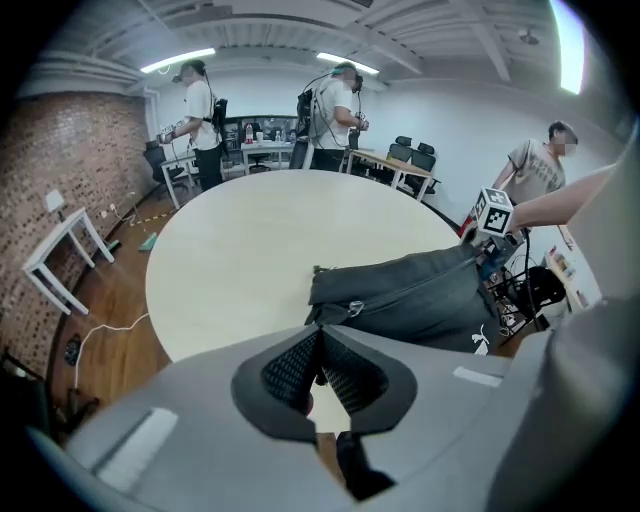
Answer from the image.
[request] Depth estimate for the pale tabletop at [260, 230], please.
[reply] approximately 36.4 cm
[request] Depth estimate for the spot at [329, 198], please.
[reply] approximately 54.9 cm
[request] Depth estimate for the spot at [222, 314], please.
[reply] approximately 20.1 cm
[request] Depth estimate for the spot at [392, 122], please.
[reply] approximately 270.3 cm
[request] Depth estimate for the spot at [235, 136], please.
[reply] approximately 293.9 cm
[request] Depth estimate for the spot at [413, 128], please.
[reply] approximately 234.1 cm
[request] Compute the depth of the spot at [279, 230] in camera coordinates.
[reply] approximately 37.2 cm
